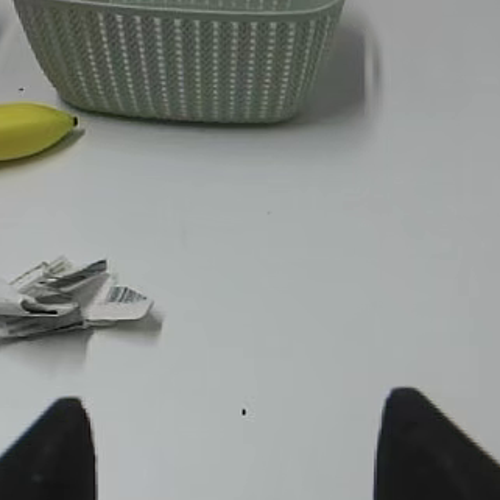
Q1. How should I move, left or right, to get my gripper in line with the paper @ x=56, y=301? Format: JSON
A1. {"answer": "left"}

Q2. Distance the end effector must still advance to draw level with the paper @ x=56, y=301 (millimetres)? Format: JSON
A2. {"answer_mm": 269}

